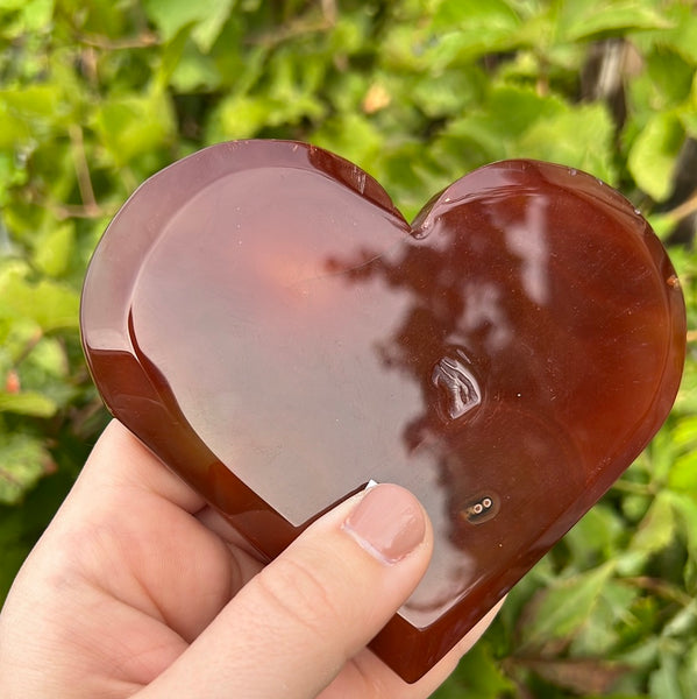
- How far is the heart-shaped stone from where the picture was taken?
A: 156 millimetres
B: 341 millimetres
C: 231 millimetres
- C
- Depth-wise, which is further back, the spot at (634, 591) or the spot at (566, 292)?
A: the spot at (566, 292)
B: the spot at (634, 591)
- B
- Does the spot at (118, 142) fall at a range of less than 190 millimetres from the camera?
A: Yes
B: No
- B
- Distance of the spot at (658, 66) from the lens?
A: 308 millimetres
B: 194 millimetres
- A
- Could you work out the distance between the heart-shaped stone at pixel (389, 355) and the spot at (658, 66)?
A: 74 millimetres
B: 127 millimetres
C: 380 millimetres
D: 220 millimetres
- B
